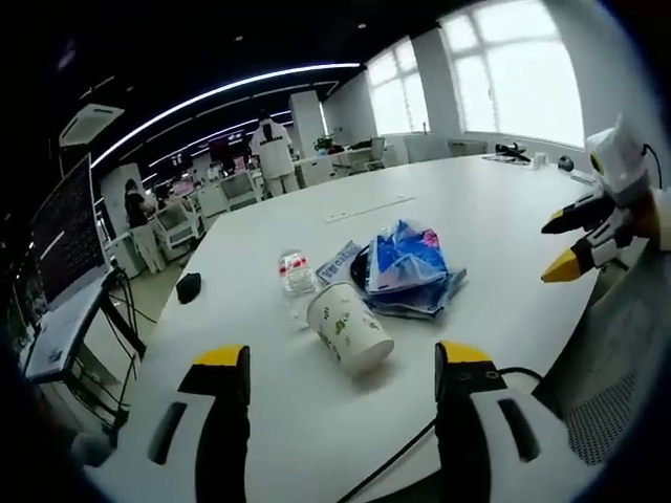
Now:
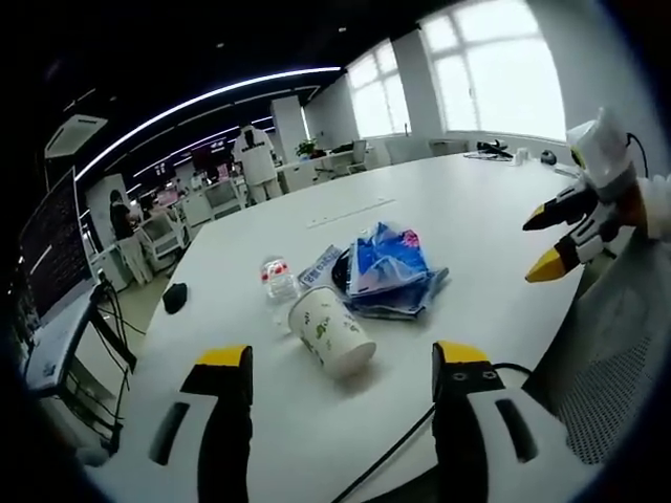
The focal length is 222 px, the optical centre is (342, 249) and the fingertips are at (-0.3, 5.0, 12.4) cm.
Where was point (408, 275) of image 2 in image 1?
[428, 274]
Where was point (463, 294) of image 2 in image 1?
[480, 296]
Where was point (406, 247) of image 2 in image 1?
[425, 246]
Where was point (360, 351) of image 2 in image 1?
[378, 348]
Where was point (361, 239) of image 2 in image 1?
[380, 236]
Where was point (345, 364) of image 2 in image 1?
[363, 360]
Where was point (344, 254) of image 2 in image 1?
[363, 250]
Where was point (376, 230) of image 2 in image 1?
[397, 227]
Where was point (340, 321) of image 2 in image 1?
[359, 317]
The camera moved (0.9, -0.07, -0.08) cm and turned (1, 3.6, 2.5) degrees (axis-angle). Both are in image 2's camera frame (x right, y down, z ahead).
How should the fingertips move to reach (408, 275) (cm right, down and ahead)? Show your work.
Same point in image 1: (428, 274)
Lens distortion: small
Without the rotation = (428, 274) rotated by (-1, -3.6, -2.5) degrees = (414, 274)
Shift in x = 414 − 408 = 6 px, too small to triangulate
Depth by eye ≈ 25.6 cm
Right of the camera ≈ 7.9 cm
Down from the camera ≈ 3.0 cm
From the fingertips = (right, down, depth) − fingertips = (7.9, 3.0, 25.6) − (-0.3, 5.0, 12.4) = (8.2, -2.0, 13.2) cm
Between the fingers? no
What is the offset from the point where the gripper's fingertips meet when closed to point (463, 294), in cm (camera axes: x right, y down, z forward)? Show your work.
Same point in image 1: (480, 296)
Lens distortion: too large to triangulate
Depth by eye ≈ 26.9 cm
Right of the camera ≈ 16.8 cm
Down from the camera ≈ 6.2 cm
From the fingertips = (right, down, depth) − fingertips = (16.8, 6.2, 26.9) − (-0.3, 5.0, 12.4) = (17.1, 1.2, 14.5) cm
Between the fingers? no
